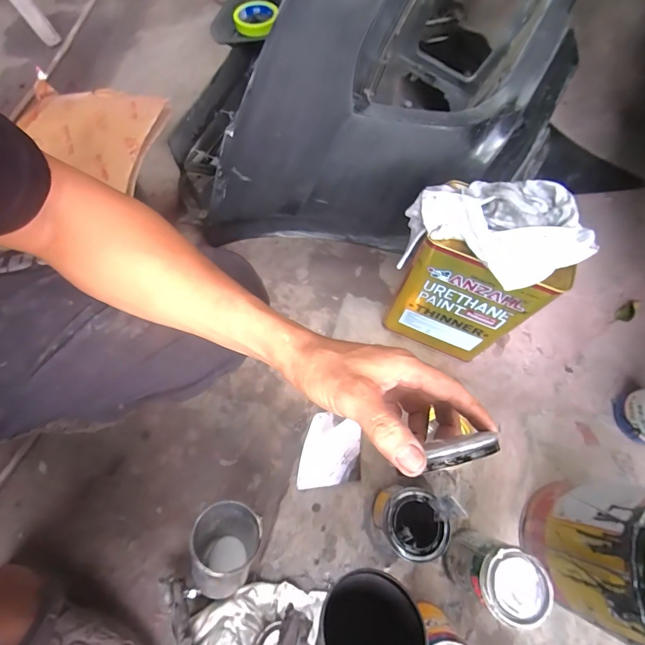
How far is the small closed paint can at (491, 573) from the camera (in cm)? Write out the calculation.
Edges: (452, 534), (547, 617)
Actual size: about 15.4 cm
Apparent size = sqrt((547 - 452)^2 + (617 - 534)^2) = 126 px
Focal length: about 360 px
Distance from the camera = focal length * actual size / apparent size = 360 * 15.4 / 126 = 44.0 cm
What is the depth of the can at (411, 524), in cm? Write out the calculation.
Edges: (372, 524), (450, 524)
Actual size: about 10.1 cm
Apparent size = 450 - 372 = 78 px
Distance from the camera = focal length * actual size / apparent size = 360 * 10.1 / 78 = 46.6 cm
